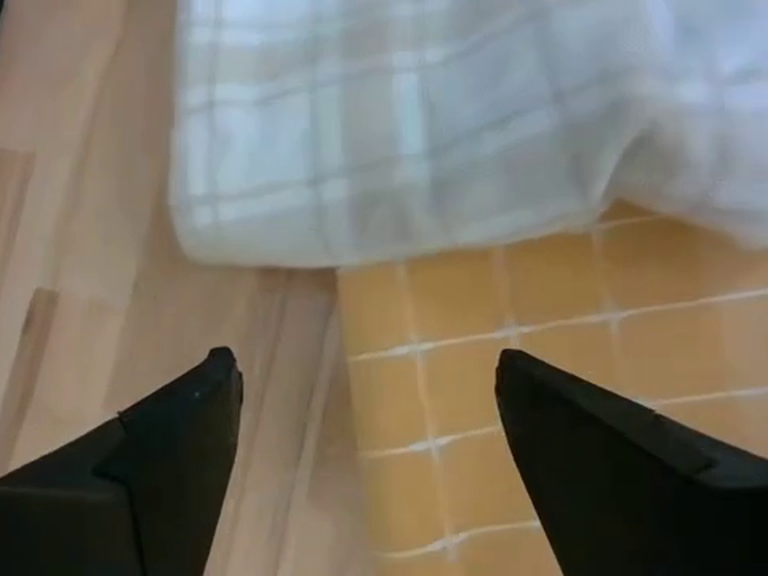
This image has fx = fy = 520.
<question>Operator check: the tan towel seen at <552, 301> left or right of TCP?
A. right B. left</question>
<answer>A.</answer>
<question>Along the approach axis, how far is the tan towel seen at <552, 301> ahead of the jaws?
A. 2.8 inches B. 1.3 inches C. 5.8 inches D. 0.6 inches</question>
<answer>A.</answer>
